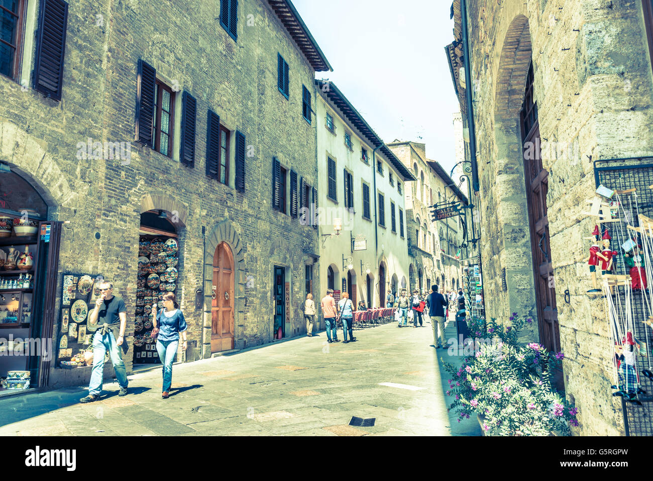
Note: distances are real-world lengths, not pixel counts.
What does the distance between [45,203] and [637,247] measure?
7211 mm

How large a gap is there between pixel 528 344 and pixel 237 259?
29.1ft

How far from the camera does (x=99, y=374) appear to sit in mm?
5980

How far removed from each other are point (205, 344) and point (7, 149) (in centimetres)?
557

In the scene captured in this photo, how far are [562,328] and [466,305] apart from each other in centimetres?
1453

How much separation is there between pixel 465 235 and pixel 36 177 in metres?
11.4

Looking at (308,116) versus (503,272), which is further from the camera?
(308,116)

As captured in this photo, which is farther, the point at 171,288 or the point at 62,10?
the point at 171,288

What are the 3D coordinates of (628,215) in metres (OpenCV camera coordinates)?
(1.53, -0.13, 2.31)

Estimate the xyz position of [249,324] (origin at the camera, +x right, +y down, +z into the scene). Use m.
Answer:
(-2.08, 2.27, 12.31)

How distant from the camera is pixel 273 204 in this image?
1407 centimetres

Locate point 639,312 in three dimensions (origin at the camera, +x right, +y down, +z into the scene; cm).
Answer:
(155, 36, 225)

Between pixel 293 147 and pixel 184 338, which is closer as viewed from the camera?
pixel 184 338

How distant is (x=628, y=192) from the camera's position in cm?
231

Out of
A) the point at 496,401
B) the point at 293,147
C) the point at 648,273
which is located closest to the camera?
the point at 648,273

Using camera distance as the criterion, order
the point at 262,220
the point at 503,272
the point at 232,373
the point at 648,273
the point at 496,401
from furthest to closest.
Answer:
the point at 262,220 > the point at 232,373 > the point at 503,272 > the point at 496,401 > the point at 648,273

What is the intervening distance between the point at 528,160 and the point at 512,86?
33.8 inches

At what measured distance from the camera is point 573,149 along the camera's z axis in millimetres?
2758

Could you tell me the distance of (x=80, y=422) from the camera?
4.83 m

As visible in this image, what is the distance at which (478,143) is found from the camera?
7.76m

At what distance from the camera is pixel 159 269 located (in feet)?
31.0

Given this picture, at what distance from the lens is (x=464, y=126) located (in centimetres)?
1538

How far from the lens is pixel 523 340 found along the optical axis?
196 inches
